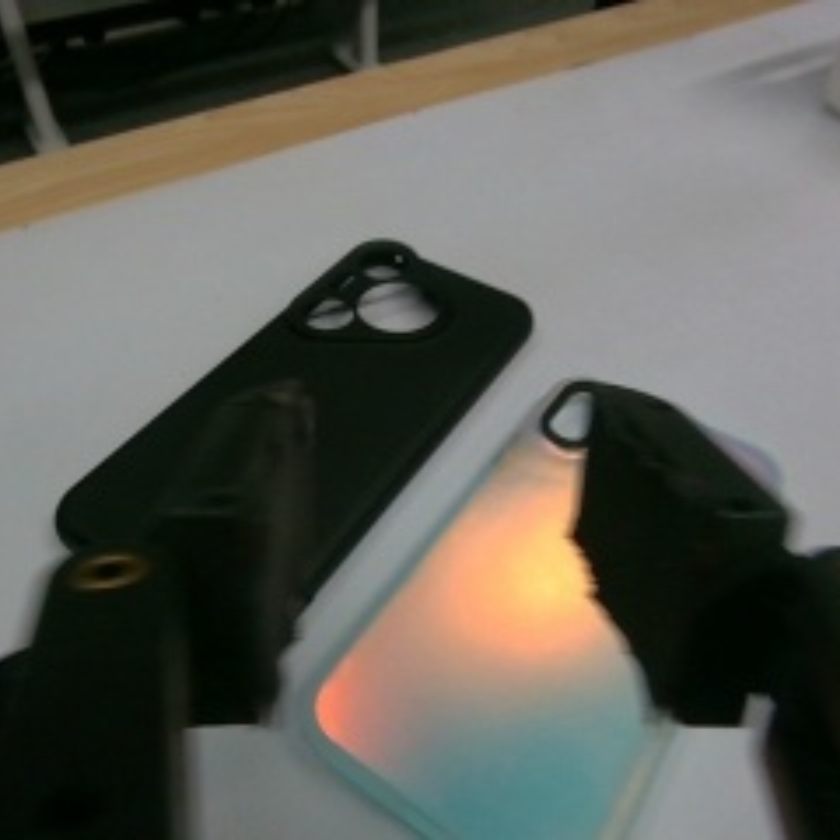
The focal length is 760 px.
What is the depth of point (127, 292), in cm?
29.3
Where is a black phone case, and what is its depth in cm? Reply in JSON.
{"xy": [393, 383], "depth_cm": 24.7}
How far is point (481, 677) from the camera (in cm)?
19.0
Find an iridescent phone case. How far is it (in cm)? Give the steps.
Location: (474, 712)
Opposite edges: (428, 552), (664, 744)
Size in pixels = √((664 - 428)² + (744 - 552)²) = 304 px
Physical size ≈ 7.5 cm
Distance from the camera = focal length · physical size / size in pixels = 760 · 7.5 / 304 = 18.8 cm
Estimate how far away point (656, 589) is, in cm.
8.4
